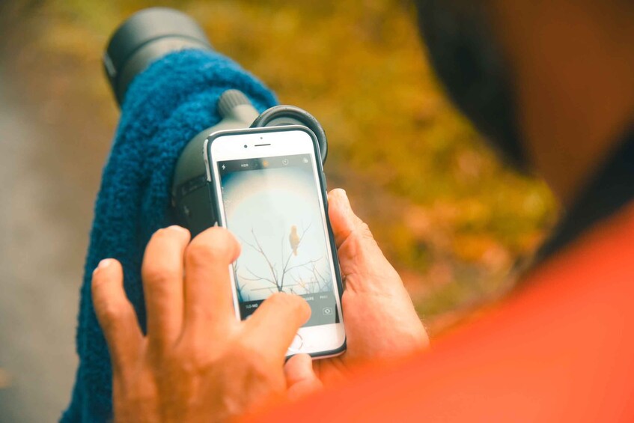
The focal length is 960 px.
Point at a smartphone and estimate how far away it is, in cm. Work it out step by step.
Pixel: (278, 227)
Opposite edges: (247, 130), (321, 355)
Apparent size = √((321 − 247)² + (355 − 130)²) = 237 px
Physical size ≈ 13.5 cm
Depth = focal length × physical size ÷ apparent size = 960 × 13.5 ÷ 237 = 54.7 cm
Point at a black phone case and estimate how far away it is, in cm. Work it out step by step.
Pixel: (322, 190)
Opposite edges: (241, 129), (344, 350)
Apparent size = √((344 − 241)² + (350 − 129)²) = 244 px
Physical size ≈ 13.9 cm
Depth = focal length × physical size ÷ apparent size = 960 × 13.9 ÷ 244 = 54.7 cm
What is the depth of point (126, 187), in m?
0.595
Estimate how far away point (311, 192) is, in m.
0.555
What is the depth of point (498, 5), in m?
0.373
